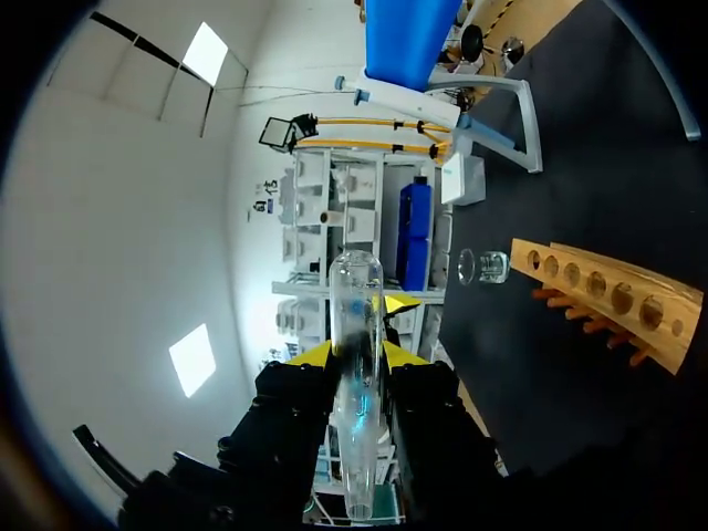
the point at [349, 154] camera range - 2018 mm
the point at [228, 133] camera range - 2090 mm
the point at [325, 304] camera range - 1956 mm
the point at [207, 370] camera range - 1904 mm
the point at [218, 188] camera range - 2131 mm
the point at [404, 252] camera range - 2175 mm
